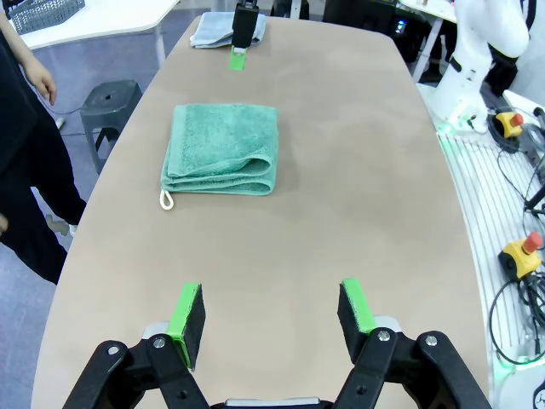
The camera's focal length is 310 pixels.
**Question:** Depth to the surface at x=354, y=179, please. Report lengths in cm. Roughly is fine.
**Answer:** 47 cm

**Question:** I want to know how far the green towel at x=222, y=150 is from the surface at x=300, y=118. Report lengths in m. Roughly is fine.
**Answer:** 0.17 m

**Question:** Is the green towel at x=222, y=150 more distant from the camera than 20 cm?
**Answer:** yes

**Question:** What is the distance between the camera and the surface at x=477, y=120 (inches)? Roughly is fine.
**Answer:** 29 in

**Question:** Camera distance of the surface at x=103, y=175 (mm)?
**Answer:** 448 mm

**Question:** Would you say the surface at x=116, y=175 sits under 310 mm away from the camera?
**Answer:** no

